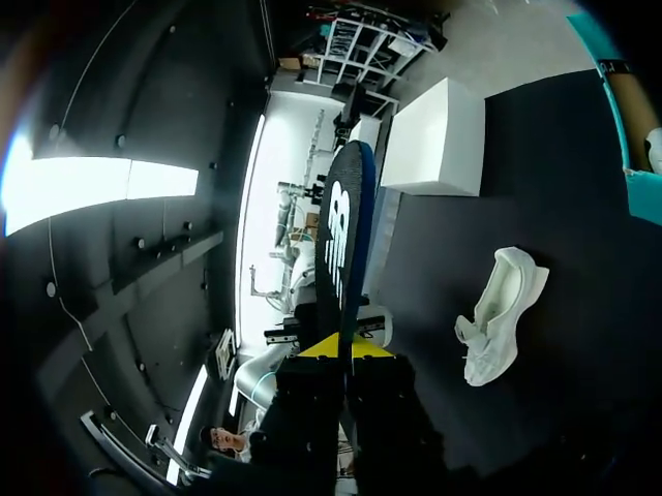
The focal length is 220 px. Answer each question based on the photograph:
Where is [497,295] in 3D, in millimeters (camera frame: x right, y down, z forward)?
(281, 76, 332)

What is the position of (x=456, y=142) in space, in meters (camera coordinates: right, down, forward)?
(0.258, -0.264, 0.414)

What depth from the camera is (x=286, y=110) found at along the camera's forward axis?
12.982ft

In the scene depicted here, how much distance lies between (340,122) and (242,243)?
338.9cm

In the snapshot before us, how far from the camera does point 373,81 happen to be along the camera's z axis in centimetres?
363.3

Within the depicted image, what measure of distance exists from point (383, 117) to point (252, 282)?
3667 millimetres

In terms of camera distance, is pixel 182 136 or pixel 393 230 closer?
pixel 393 230

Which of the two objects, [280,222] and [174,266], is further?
[174,266]

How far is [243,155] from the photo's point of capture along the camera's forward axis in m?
4.065

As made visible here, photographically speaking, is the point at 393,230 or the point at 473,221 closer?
the point at 473,221

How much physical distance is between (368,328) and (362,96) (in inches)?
144.39

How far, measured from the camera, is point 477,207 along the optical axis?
18.69 inches

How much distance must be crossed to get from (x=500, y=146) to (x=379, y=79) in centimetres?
469.6

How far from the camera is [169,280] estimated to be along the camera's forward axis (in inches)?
112.01

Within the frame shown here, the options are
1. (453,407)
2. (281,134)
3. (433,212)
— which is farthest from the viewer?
(281,134)

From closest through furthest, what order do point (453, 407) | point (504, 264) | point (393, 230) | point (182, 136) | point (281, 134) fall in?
point (504, 264), point (453, 407), point (393, 230), point (182, 136), point (281, 134)

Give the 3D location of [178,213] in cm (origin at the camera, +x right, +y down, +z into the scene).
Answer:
(-289.9, -70.6, 287.5)

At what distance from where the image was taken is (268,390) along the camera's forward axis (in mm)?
468

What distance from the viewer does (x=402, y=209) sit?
89.7 centimetres

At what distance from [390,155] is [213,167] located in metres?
4.596

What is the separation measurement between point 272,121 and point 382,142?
398.3 cm

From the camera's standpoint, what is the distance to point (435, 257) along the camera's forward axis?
0.632 m

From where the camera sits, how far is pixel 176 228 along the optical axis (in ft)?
9.468
